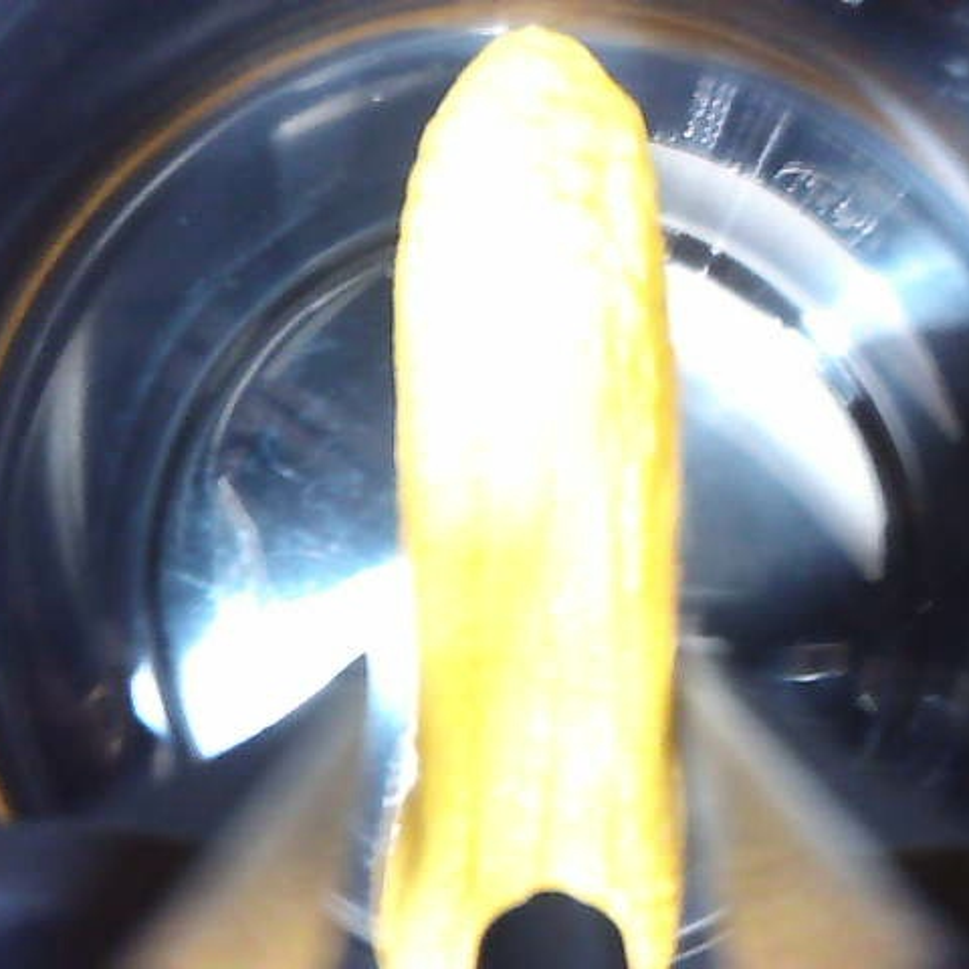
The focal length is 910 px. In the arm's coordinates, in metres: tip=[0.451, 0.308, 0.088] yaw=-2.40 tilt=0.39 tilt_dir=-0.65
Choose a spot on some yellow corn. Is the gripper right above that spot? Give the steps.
Yellow corn: at (535, 465)
Going straight down, the gripper lands at: (540, 657)
Gap right in the picture ~ 0.000 m
Gap up in the picture ~ 0.027 m
Picture right, in the arm's axes = (cos(yaw), sin(yaw)) = (cos(-2.40), sin(-2.40)) = (-0.737, -0.675)
Picture up, in the arm's axes = (-sin(yaw), cos(yaw)) = (0.675, -0.737)
Move = gap right * picture right + gap up * picture up = 0.000 * (-0.737, -0.675) + 0.027 * (0.675, -0.737) = (0.018, -0.020) m
Goal = tip + move = (0.451, 0.308) + (0.018, -0.020) = (0.469, 0.288) m
Length of the move = sqrt(0.018**2 + (-0.020)**2) = 0.027 m
Lined up (within 0.02 m)? 0.027 >= 0.02, so no
